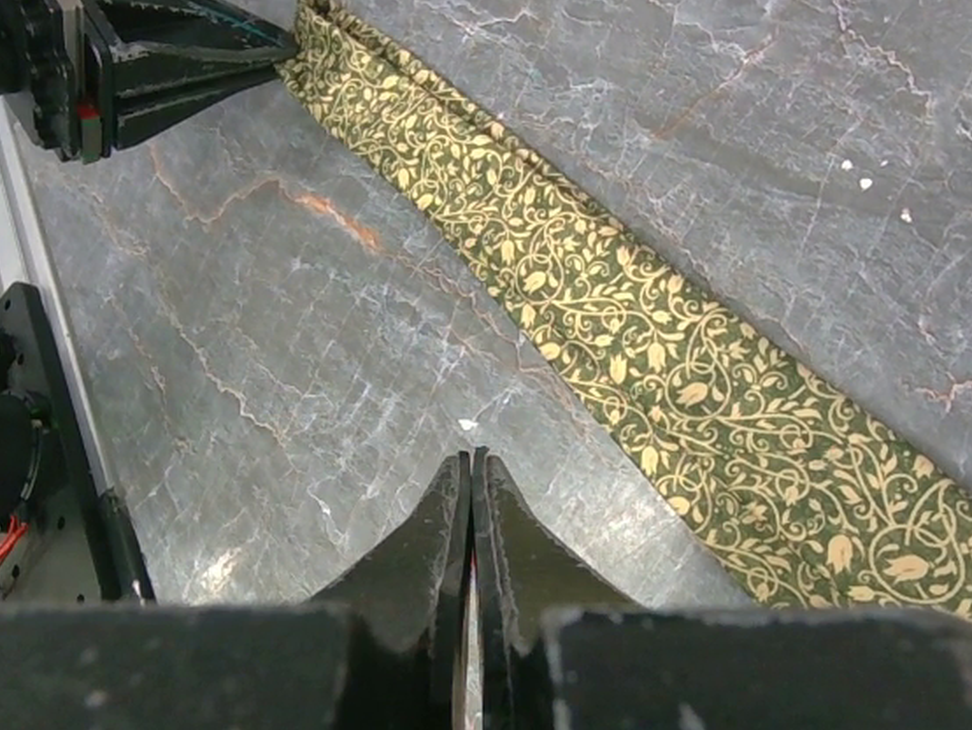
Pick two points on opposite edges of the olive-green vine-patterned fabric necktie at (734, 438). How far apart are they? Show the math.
True size ≈ 4.9 cm
Opposite edges: (677, 511), (794, 362)
Size in the image = √((794 - 677)² + (511 - 362)²) = 189 px
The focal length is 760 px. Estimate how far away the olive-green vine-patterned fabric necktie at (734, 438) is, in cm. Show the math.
Distance = focal length × true size / size in the image = 760 × 4.9 / 189 = 19.7 cm
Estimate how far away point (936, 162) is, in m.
0.186
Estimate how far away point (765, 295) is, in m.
0.202
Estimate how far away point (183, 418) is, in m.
0.323
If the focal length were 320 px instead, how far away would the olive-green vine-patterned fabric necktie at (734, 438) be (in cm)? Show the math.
Distance = focal length × true size / size in the image = 320 × 4.9 / 189 = 8.3 cm
